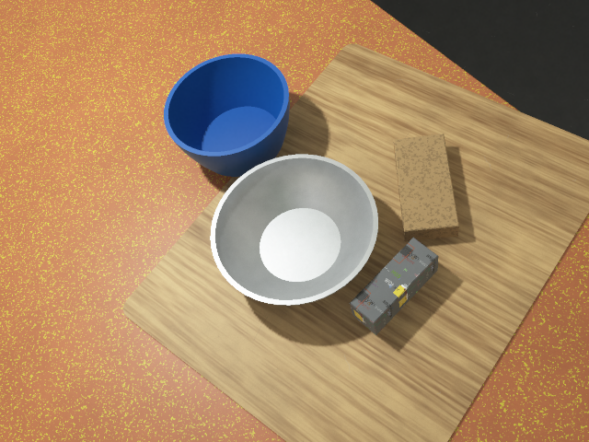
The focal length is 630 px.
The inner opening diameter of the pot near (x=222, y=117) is 12.1cm.
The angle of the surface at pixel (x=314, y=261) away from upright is 90 degrees.
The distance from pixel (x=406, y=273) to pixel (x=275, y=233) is 13.9cm.
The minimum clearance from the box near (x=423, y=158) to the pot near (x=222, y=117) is 10.8cm.
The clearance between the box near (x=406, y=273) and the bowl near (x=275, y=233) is 1.3cm.
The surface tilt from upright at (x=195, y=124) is 19 degrees.
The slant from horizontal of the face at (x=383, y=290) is 0 degrees.
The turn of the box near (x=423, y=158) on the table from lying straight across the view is 89 degrees.
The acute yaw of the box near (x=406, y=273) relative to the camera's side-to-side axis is 44 degrees.
